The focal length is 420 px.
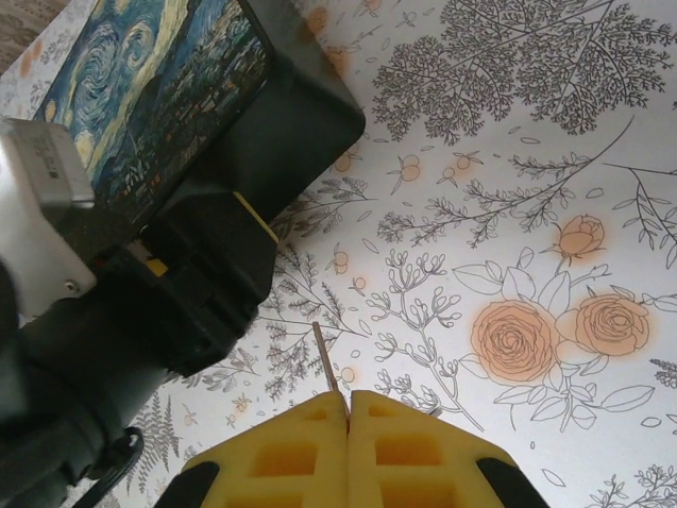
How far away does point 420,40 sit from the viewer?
237 millimetres

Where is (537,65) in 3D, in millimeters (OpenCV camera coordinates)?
(97, -92, 200)

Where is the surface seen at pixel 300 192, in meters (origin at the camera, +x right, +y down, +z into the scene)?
(-0.026, -0.041, 0.278)

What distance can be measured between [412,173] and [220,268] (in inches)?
4.63

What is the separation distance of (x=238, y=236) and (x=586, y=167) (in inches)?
6.44

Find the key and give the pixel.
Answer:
[324,356]

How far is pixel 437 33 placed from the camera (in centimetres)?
23.2

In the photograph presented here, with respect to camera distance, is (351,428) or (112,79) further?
(112,79)

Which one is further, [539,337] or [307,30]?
[307,30]

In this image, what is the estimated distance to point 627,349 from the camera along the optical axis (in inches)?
6.73

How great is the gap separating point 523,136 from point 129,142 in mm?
219

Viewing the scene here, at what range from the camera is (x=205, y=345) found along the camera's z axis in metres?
0.172

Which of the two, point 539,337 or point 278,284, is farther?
point 278,284

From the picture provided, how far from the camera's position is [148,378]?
16.8 centimetres

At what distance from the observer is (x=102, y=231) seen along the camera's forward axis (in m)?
0.254

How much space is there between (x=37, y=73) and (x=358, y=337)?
24.14 inches

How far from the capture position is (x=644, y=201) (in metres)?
0.172

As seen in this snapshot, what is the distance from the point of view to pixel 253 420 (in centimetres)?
28.8
